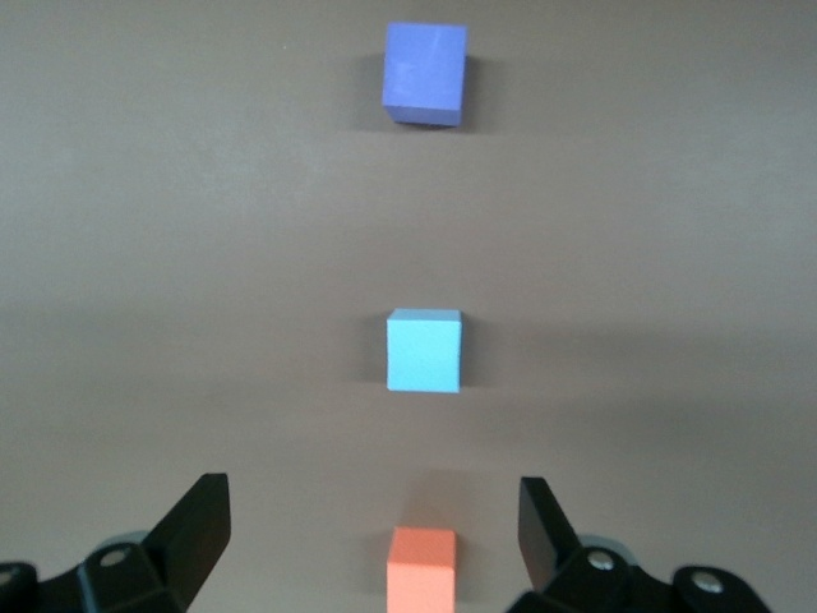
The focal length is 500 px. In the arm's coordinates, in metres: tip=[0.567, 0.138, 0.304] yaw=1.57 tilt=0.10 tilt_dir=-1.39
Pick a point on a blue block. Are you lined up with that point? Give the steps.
Blue block: pixel (425, 350)
Going straight down, the gripper lands at: (424, 343)
Offset right in the picture ~ 0.002 m
Offset up in the picture ~ -0.006 m
Picture right, in the arm's axes = (cos(yaw), sin(yaw)) = (cos(1.57), sin(1.57)) = (0.001, 1.000)
Picture up, in the arm's axes = (-sin(yaw), cos(yaw)) = (-1.000, 0.001)
Move = offset right * picture right + offset up * picture up = 0.002 * (0.001, 1.000) + (-0.006) * (-1.000, 0.001) = (0.006, 0.002) m
Target = tip + move = (0.567, 0.138) + (0.006, 0.002) = (0.573, 0.140) m
Length of the move = sqrt(0.006**2 + 0.002**2) = 0.006 m
Lined up (within 0.02 m)? 0.006 < 0.02, so yes
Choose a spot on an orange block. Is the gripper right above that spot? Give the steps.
Orange block: pixel (423, 568)
Going straight down, the gripper lands at: (424, 343)
Offset right in the picture ~ -0.003 m
Offset up in the picture ~ -0.212 m
Picture right, in the arm's axes = (cos(yaw), sin(yaw)) = (cos(1.57), sin(1.57)) = (0.001, 1.000)
Picture up, in the arm's axes = (-sin(yaw), cos(yaw)) = (-1.000, 0.001)
Move = offset right * picture right + offset up * picture up = -0.003 * (0.001, 1.000) + (-0.212) * (-1.000, 0.001) = (0.212, -0.003) m
Target = tip + move = (0.567, 0.138) + (0.212, -0.003) = (0.779, 0.135) m
Length of the move = sqrt(0.212**2 + (-0.003)**2) = 0.212 m
Lined up (within 0.02 m)? 0.212 >= 0.02, so no
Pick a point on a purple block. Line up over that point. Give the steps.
Purple block: pixel (425, 73)
Going straight down, the gripper lands at: (424, 343)
Offset right in the picture ~ 0.003 m
Offset up in the picture ~ 0.208 m
Picture right, in the arm's axes = (cos(yaw), sin(yaw)) = (cos(1.57), sin(1.57)) = (0.001, 1.000)
Picture up, in the arm's axes = (-sin(yaw), cos(yaw)) = (-1.000, 0.001)
Move = offset right * picture right + offset up * picture up = 0.003 * (0.001, 1.000) + 0.208 * (-1.000, 0.001) = (-0.208, 0.003) m
Target = tip + move = (0.567, 0.138) + (-0.208, 0.003) = (0.359, 0.141) m
Length of the move = sqrt((-0.208)**2 + 0.003**2) = 0.208 m
Lined up already (within 0.02 m)? 0.208 >= 0.02, so no
